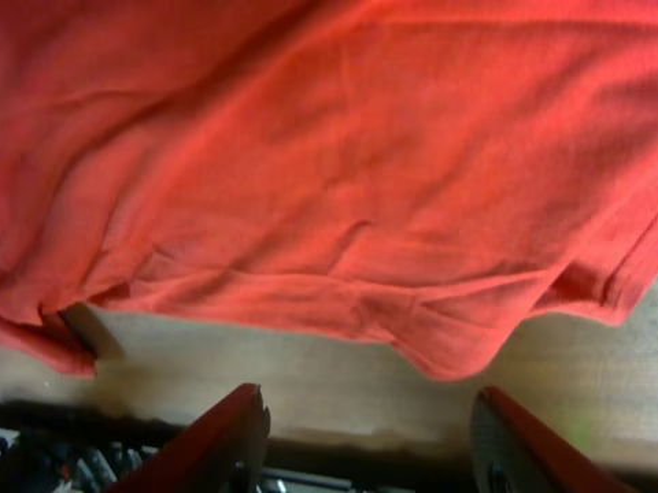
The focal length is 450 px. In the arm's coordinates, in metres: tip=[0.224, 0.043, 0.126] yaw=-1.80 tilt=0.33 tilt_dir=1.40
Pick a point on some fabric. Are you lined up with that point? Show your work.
Fabric: pixel (400, 173)
Spot straight below the gripper: (460, 208)
Offset right in the image ~ -0.030 m
Offset up in the image ~ 0.013 m
Image right, in the arm's axes = (cos(yaw), sin(yaw)) = (cos(-1.80), sin(-1.80)) = (-0.227, -0.974)
Image up, in the arm's axes = (-sin(yaw), cos(yaw)) = (0.974, -0.227)
Move = offset right * image right + offset up * image up = -0.030 * (-0.227, -0.974) + 0.013 * (0.974, -0.227) = (0.019, 0.026) m
Goal = tip + move = (0.224, 0.043) + (0.019, 0.026) = (0.243, 0.069) m
Distance to move = sqrt(0.019**2 + 0.026**2) = 0.032 m
Lined up (within 0.02 m)? 0.032 >= 0.02, so no
